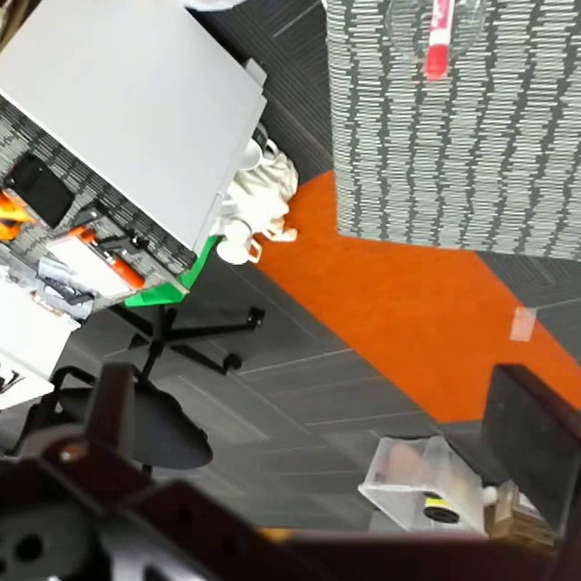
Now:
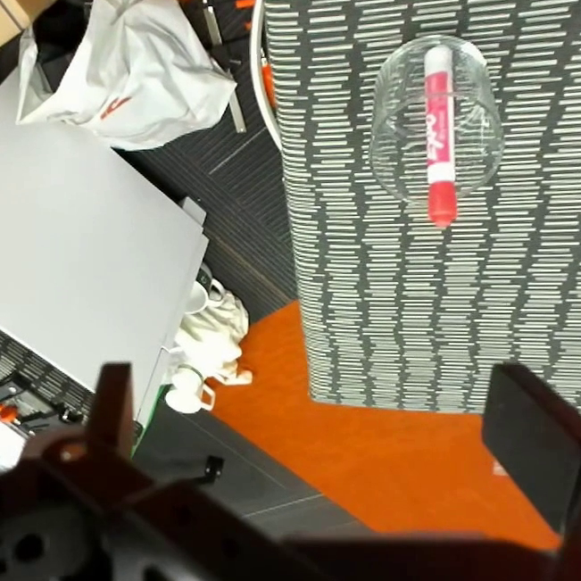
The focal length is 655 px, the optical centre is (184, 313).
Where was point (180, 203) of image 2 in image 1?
[244, 63]
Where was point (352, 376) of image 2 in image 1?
[371, 212]
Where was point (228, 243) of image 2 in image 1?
[285, 105]
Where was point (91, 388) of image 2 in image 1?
[157, 219]
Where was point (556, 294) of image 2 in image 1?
[537, 147]
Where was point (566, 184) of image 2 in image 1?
[549, 53]
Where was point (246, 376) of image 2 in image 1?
[291, 233]
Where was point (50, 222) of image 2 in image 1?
[129, 74]
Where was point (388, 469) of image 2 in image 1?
[413, 329]
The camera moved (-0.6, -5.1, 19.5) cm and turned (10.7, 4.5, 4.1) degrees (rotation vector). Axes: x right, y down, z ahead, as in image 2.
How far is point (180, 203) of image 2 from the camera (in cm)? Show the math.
Same point in image 1: (244, 63)
Lens distortion: small
Corrected for the turn = (244, 63) rotated by (-10.7, -4.5, -4.1) degrees = (178, 194)
Parallax in y = 194 - 203 = -9 px, too small to triangulate
Estimated depth ≈ 127.3 cm
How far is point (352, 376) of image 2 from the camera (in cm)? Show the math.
Same point in image 1: (371, 212)
Lens distortion: small
Corrected for the turn = (371, 212) rotated by (-10.7, -4.5, -4.1) degrees = (311, 325)
Parallax in y = 325 - 376 = -51 px
Pixels from centre = 325 - 313 = 12 px
Depth = (focal length * move down - pixels from centre * move ahead) / parallax = (655 * (-5.1) - 12 * 19.5) / (-51) = (-3340.5 - 234) / (-51) = -3574.5 / (-51) = 70.1 cm
